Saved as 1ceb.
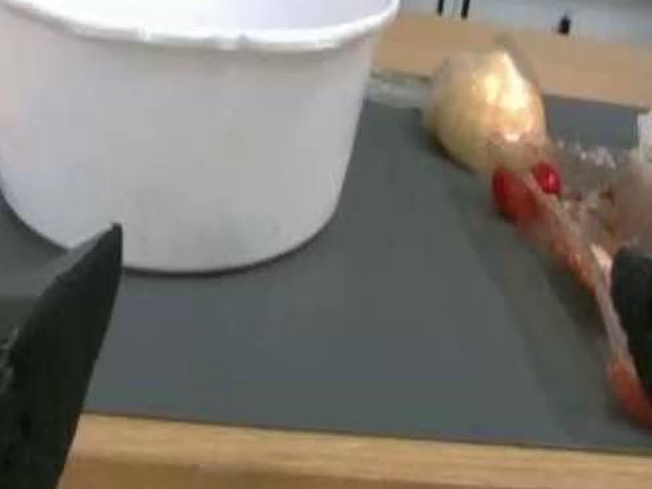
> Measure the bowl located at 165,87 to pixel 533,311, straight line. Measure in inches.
About 7.7 inches.
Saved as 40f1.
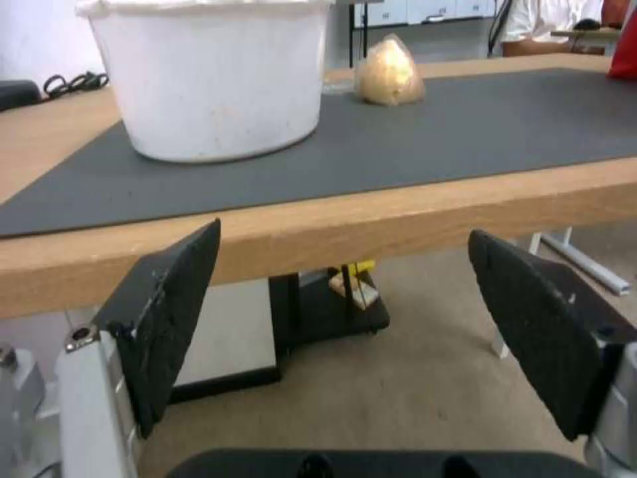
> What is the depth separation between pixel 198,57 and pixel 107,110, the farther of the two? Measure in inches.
About 10.1 inches.
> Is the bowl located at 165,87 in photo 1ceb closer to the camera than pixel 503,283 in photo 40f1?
No.
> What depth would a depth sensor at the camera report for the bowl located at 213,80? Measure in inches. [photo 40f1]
About 9.0 inches.
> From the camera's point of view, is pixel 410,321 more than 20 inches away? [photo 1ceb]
No.
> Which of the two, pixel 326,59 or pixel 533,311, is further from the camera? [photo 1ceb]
Pixel 533,311.
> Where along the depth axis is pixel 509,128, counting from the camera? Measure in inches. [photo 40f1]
About 12.6 inches.
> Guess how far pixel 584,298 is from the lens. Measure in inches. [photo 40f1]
About 3.3 inches.
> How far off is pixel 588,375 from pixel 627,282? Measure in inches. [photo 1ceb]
About 7.4 inches.
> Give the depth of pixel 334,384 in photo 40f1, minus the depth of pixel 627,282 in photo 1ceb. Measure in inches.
40.2 inches.
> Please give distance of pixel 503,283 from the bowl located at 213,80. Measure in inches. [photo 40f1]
About 8.1 inches.
